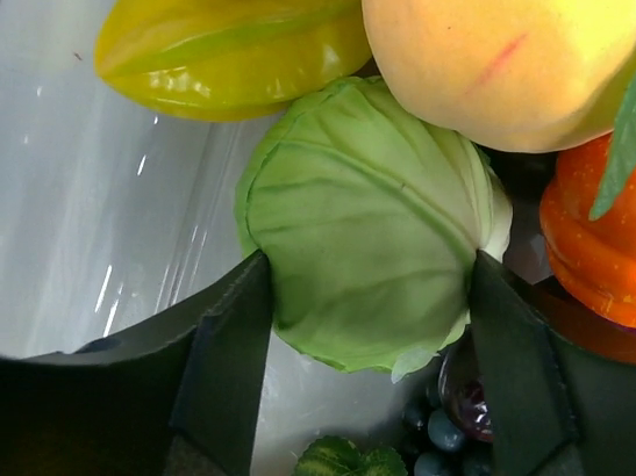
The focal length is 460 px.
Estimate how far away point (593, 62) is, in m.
0.086
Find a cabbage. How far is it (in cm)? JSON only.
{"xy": [370, 206], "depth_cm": 11.9}
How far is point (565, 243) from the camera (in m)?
0.126
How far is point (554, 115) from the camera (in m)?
0.088
